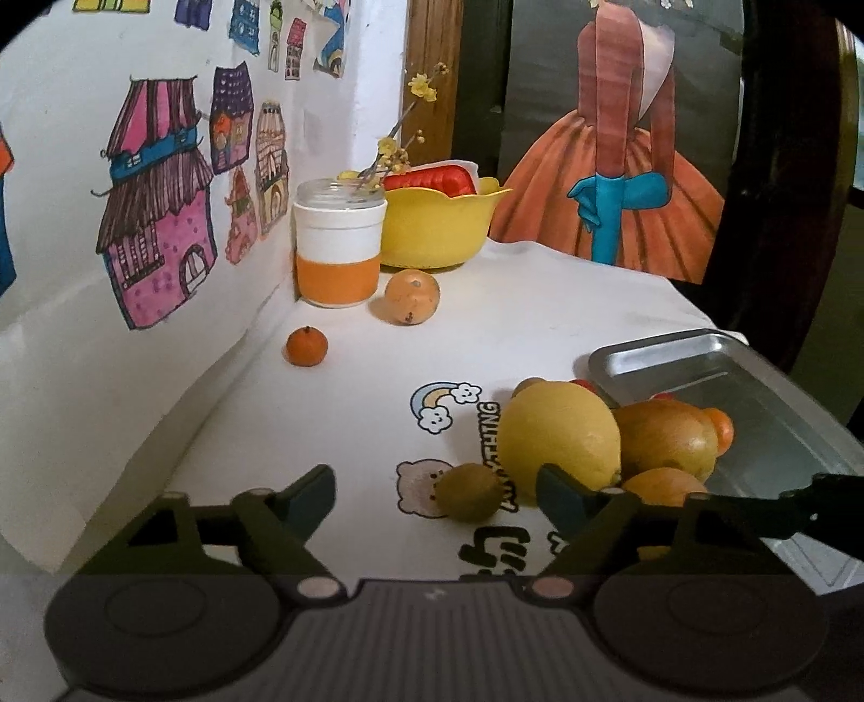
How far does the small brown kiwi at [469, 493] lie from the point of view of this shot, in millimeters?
Around 164 mm

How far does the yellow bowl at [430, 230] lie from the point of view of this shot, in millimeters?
Around 384 mm

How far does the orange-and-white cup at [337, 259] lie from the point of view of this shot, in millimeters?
Around 320 mm

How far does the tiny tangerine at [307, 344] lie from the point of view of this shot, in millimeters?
Around 258 mm

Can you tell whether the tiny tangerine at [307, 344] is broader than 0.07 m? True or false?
False

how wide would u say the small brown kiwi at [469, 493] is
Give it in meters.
Around 0.030 m

